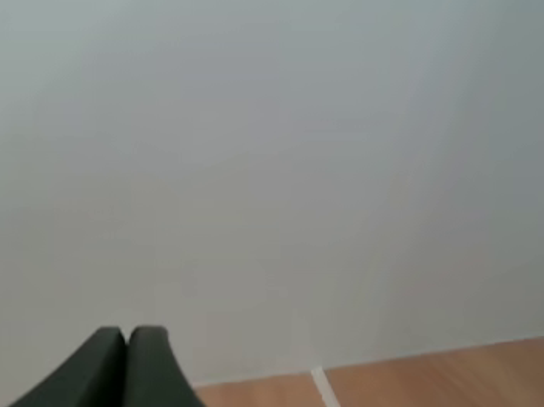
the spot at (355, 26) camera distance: 0.47 m.
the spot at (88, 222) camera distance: 0.48 m.
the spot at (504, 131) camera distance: 0.53 m.
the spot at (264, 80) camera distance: 0.47 m.
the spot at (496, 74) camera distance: 0.51 m.
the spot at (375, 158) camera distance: 0.51 m.
